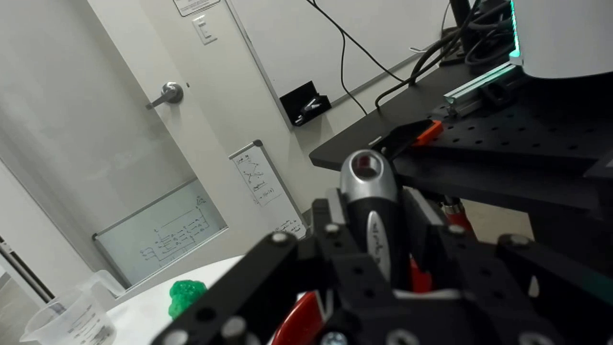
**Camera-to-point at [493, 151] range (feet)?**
Roughly 1.0 feet.

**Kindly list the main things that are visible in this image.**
Gripper, black and silver object, tables, whiteboards, door, clear measuring jug, green item, red object, cables

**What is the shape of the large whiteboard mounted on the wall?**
Rectangular

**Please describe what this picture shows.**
A tilted view of a room shows a black gripper around a black and silver object, with a white table, a dark perforated table, whiteboards and a door nearby.

